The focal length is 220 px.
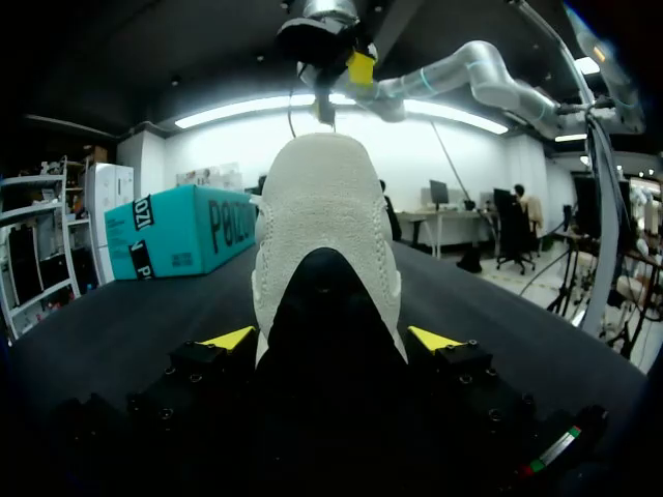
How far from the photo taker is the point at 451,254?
337.7cm

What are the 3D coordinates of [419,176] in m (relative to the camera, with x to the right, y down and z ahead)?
(1.454, -1.301, 3.310)

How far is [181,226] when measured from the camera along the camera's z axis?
30.7cm

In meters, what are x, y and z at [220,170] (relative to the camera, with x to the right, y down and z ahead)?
(-1.766, -1.320, 2.946)

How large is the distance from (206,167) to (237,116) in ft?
3.24

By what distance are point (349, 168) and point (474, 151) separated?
15.553 ft

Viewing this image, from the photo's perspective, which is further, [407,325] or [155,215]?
[155,215]

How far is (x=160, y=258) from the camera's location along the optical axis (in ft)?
1.03

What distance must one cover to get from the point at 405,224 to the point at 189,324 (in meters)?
3.28

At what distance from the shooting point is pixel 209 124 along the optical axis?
280.9cm

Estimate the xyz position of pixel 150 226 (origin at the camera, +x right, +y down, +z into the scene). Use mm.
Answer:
(-333, -51, 297)

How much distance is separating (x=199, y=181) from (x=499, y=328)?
12.597 feet

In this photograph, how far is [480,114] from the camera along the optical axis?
2618 millimetres

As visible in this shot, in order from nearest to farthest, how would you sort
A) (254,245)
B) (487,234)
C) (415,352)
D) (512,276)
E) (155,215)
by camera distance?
(415,352) → (155,215) → (254,245) → (512,276) → (487,234)

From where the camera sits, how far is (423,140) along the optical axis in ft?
10.51

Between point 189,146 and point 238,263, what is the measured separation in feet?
12.48

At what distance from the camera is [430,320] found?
6.30 inches

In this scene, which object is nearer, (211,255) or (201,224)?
(201,224)

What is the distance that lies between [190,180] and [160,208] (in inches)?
138.75

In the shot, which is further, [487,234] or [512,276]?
[487,234]

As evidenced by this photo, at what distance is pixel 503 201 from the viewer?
8.784 ft

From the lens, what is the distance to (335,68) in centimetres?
21.8

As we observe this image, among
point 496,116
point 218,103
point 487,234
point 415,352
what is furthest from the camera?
point 487,234
